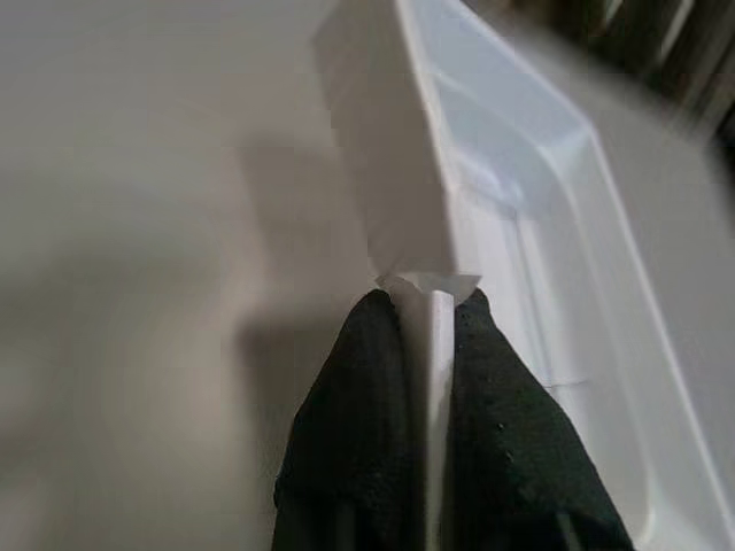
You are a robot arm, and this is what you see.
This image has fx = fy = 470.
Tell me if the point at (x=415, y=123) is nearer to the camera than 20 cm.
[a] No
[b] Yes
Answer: b
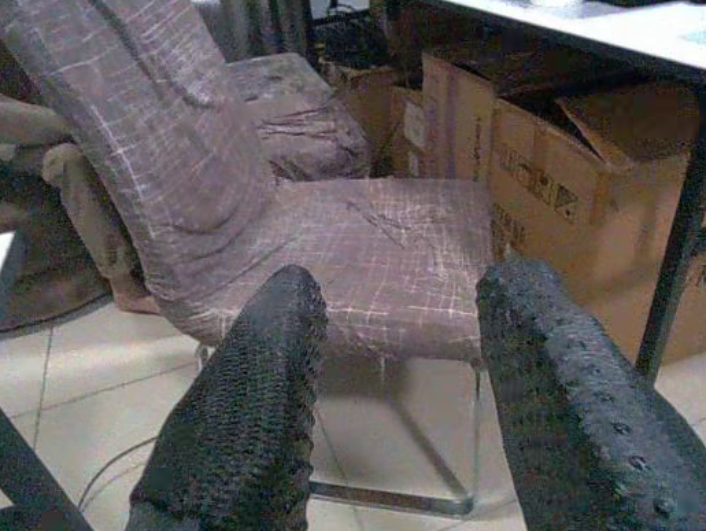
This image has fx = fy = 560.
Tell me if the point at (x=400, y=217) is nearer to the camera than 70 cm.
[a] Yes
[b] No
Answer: b
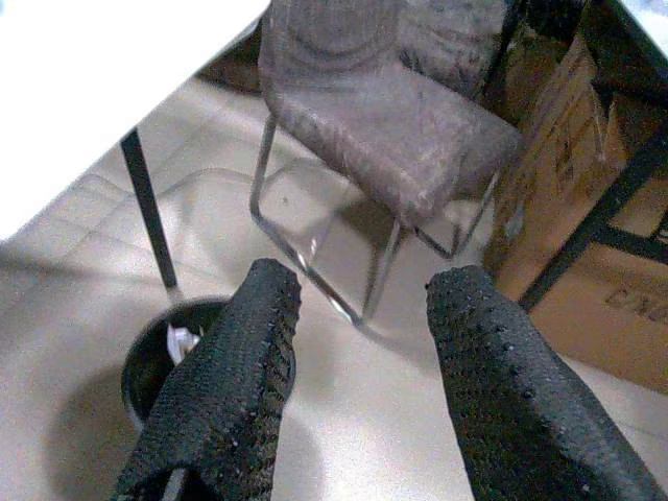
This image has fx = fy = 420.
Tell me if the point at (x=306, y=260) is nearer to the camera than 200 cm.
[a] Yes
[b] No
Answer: a
